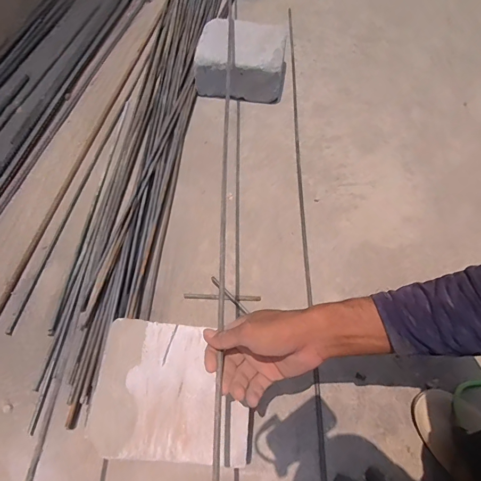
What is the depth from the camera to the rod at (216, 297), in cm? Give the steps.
Edges: (183, 296), (261, 298)
Actual size across the view ~ 13.3 cm
Apparent size = sqrt((261 - 183)**2 + (298 - 296)**2) = 78 px
Focal length ~ 360 px
Depth = focal length * actual size / apparent size = 360 * 13.3 / 78 = 61.4 cm
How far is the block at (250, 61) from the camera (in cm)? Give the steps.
Edges: (194, 61), (284, 61)
Actual size across the view ~ 21.4 cm
Apparent size = 284 - 194 = 90 px
Depth = focal length * actual size / apparent size = 360 * 21.4 / 90 = 85.6 cm
